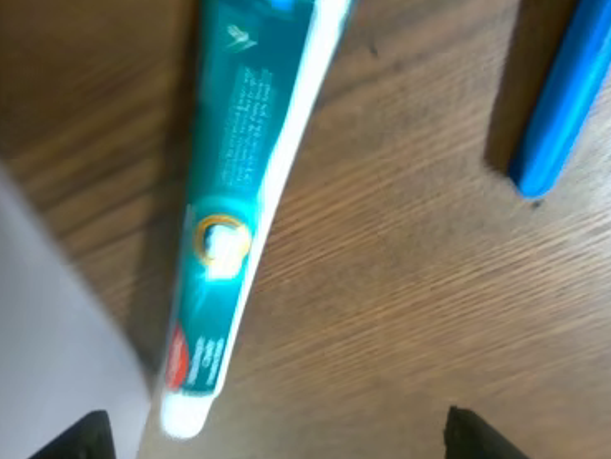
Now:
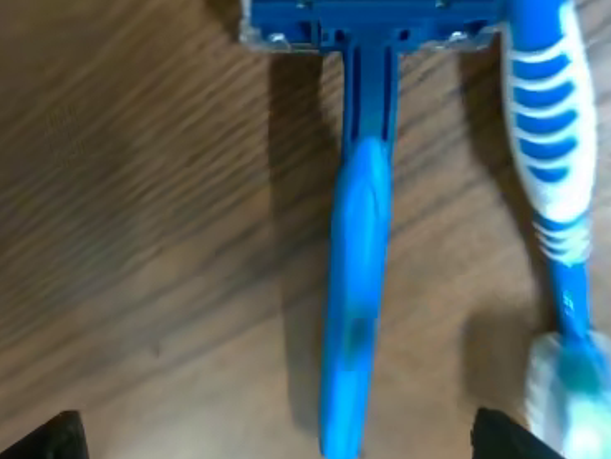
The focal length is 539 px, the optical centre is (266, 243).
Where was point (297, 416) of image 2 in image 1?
[489, 150]
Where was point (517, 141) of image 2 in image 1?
out of view
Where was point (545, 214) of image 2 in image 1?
out of view
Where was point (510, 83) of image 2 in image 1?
out of view
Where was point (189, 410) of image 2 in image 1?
[383, 132]
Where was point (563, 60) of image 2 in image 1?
out of view
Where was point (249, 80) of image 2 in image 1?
out of view
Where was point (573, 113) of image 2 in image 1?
out of view
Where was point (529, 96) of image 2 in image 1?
out of view
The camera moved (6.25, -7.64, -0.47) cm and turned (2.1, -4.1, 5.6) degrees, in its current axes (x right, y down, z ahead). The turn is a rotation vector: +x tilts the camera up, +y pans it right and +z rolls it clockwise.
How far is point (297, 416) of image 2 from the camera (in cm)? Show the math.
In image 1: (489, 150)
Lens distortion: small
With the camera's turn undone = (489, 150) rotated by (-2.1, 4.1, -5.6) degrees = (524, 144)
Parallax in y = 144 − 416 = -272 px
Pixels from centre = 144 − 243 = -99 px
Depth = (focal length × move down − pixels from centre × move ahead) / parallax = (539 × (-7.64) − (-99) × (-0.47)) / (-272) = (-4117.96 − 46.53) / (-272) = -4164.49 / (-272) = 15.3 cm
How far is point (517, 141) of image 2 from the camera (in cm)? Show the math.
In image 1: out of view, so can't triangulate
Estimated depth ≈ 10.2 cm
